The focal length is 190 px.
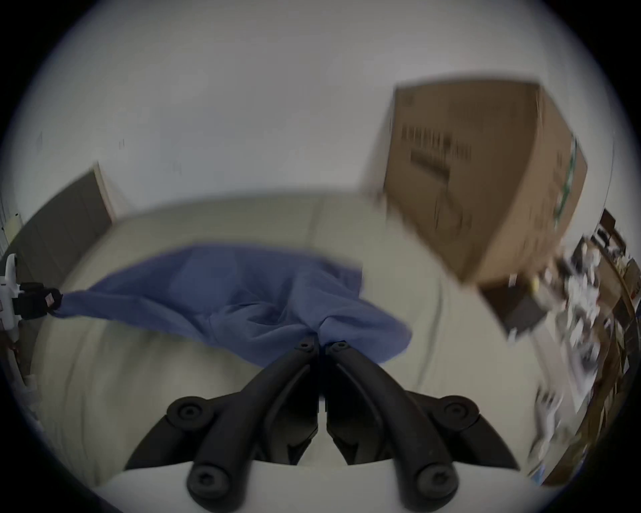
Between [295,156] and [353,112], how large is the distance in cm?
29.0

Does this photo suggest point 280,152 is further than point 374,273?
Yes

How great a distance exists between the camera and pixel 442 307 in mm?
308

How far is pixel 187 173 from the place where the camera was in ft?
2.135

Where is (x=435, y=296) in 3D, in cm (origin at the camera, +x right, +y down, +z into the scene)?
(23.0, 7.9, 33.0)

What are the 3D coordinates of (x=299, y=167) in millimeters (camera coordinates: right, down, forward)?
(-86, -366, 717)

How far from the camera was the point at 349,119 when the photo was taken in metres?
0.604

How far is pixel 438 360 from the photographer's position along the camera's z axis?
0.753ft

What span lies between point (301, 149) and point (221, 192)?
0.392 metres

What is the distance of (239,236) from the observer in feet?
1.548

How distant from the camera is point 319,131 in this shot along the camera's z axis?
0.630 meters

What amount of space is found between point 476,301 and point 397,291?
196 mm

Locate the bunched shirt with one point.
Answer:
(248, 296)

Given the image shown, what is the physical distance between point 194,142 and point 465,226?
38.13 inches

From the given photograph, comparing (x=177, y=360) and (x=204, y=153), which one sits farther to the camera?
(x=204, y=153)

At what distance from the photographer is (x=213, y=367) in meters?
0.215

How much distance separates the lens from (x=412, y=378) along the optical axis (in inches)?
8.37

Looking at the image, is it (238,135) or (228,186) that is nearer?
(238,135)
